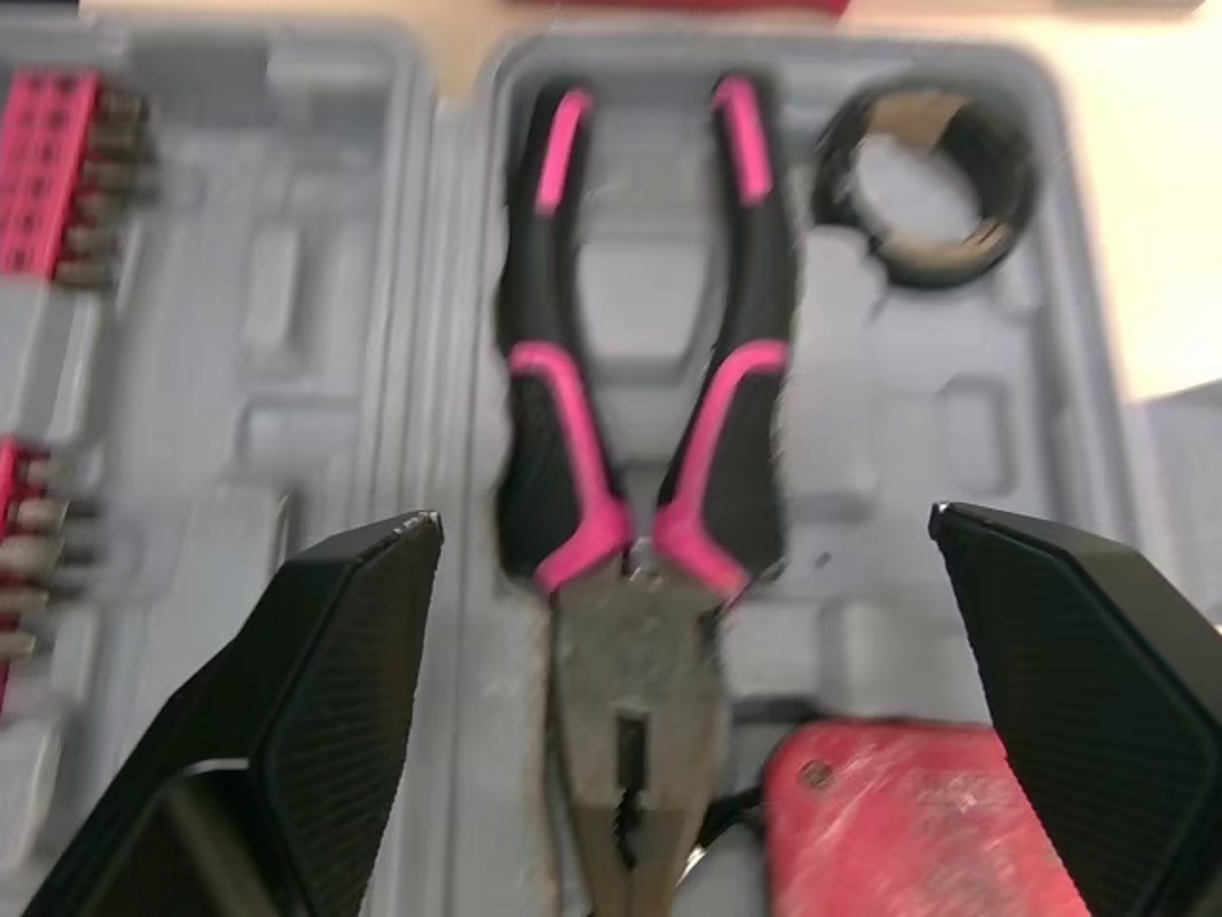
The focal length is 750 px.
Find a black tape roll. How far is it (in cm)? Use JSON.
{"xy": [936, 119], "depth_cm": 15.9}
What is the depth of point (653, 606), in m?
0.125
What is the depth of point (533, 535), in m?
0.127
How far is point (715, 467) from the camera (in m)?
0.128
